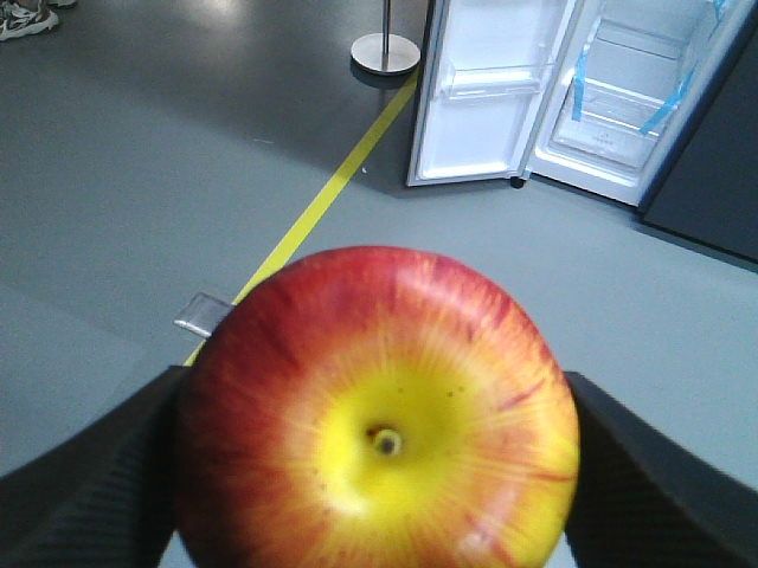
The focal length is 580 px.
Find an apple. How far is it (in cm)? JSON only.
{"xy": [377, 414], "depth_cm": 9.9}
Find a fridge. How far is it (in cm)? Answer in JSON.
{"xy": [577, 94], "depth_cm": 170.9}
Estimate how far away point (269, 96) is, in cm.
215.1
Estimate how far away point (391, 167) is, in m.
1.927
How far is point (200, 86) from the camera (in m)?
2.163
